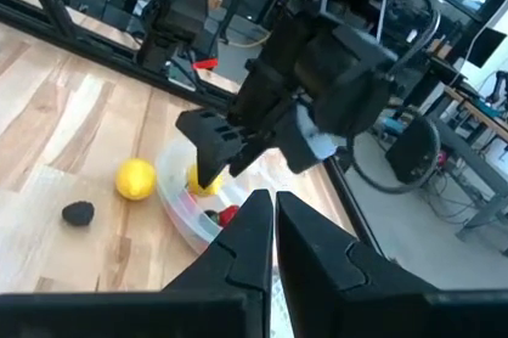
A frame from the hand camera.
Prompt: How wide should I open the fingers to get around the lemon @ 134,178?
Response: About 4.0 cm.

Prompt: The lemon @ 134,178 is how far from the camera?
Response: About 40.4 cm.

